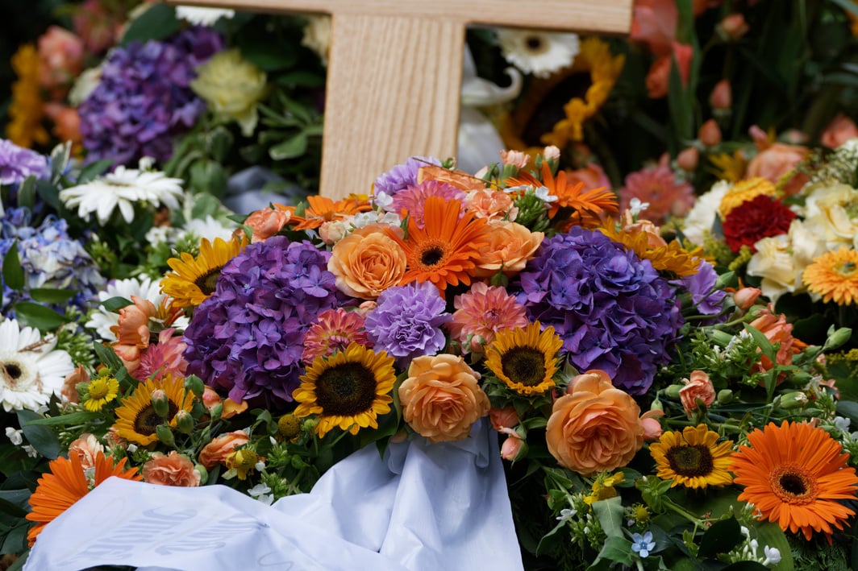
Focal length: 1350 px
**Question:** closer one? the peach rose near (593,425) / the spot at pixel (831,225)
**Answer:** The peach rose near (593,425).

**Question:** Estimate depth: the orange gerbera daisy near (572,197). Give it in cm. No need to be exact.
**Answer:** 116 cm.

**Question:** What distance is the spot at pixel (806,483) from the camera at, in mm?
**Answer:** 1034 mm.

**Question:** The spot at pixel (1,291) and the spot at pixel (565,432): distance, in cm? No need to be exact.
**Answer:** 59 cm.

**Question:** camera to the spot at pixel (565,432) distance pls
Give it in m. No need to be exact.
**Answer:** 1.02 m.

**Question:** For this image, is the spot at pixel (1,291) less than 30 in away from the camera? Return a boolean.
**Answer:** False

